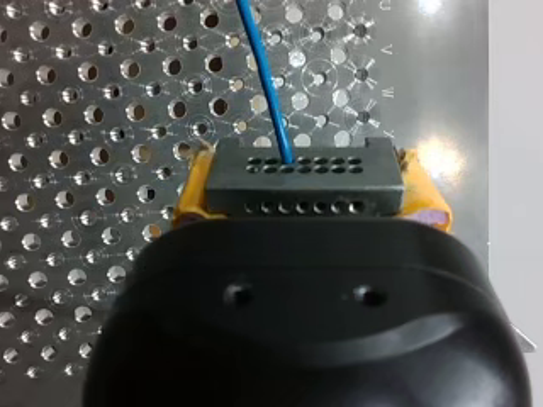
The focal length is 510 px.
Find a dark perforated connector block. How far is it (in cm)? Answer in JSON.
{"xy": [340, 182], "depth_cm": 11.9}
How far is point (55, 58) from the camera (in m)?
0.24
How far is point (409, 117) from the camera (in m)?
0.25
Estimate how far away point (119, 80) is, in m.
0.24
